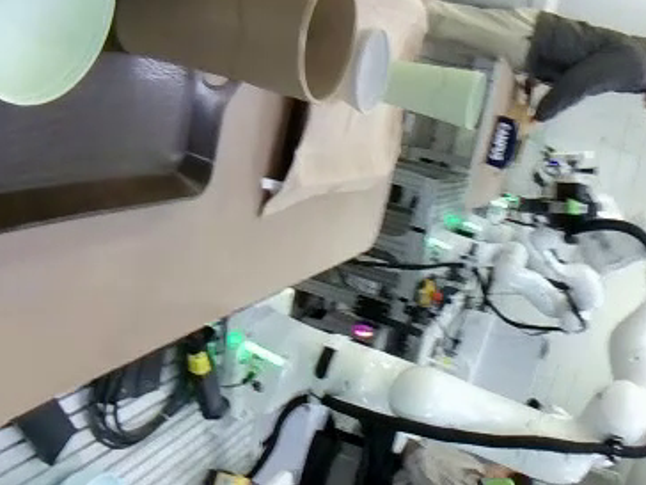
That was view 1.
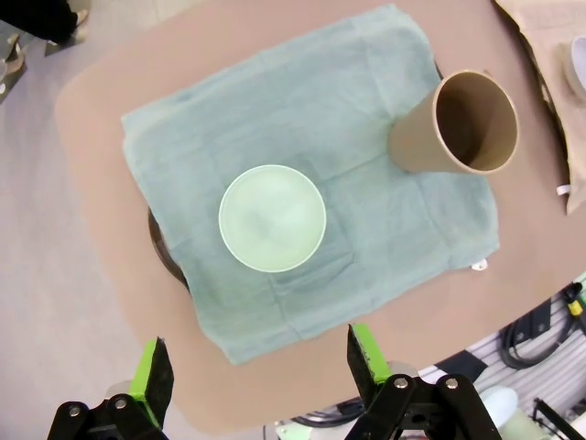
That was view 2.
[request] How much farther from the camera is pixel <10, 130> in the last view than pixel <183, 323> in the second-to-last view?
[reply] 644 mm
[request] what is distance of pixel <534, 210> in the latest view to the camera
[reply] approx. 390 mm
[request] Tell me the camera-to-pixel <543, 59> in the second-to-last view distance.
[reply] approx. 2431 mm
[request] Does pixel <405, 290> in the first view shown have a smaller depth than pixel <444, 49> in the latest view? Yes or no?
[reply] no
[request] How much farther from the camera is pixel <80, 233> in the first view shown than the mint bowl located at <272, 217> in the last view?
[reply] 89 mm
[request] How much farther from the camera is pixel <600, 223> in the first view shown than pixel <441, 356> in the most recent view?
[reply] 719 mm
